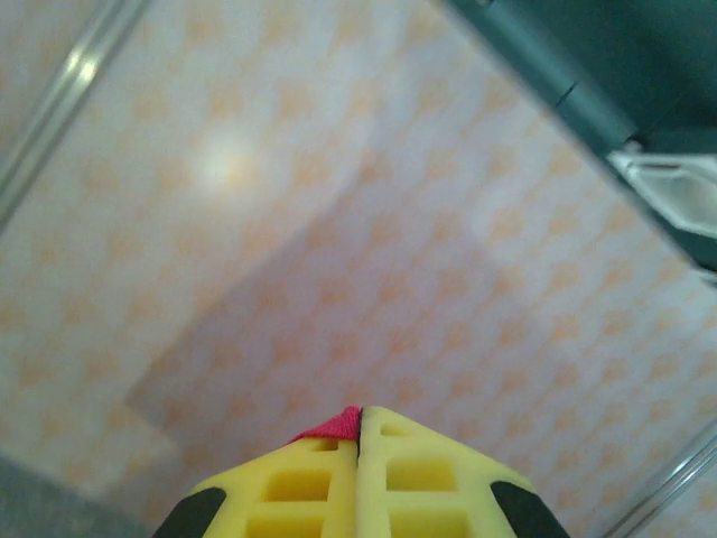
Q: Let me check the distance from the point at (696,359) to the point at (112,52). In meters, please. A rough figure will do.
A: 1.05 meters
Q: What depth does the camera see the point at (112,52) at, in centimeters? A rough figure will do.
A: 54 centimeters
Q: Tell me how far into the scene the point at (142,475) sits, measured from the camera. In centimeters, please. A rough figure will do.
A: 73 centimeters
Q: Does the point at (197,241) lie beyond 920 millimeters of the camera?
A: Nope
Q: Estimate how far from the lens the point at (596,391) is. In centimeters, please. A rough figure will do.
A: 79 centimeters
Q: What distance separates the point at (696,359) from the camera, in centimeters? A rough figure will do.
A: 79 centimeters
